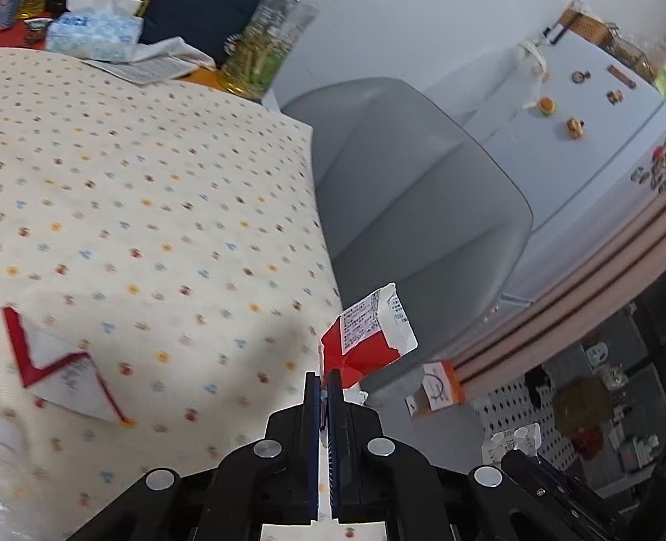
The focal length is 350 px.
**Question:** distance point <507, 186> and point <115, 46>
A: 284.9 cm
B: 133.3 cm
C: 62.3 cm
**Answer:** C

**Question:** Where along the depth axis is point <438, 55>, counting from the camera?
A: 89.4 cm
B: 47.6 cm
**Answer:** A

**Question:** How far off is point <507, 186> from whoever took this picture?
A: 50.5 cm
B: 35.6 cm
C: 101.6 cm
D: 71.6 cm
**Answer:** A

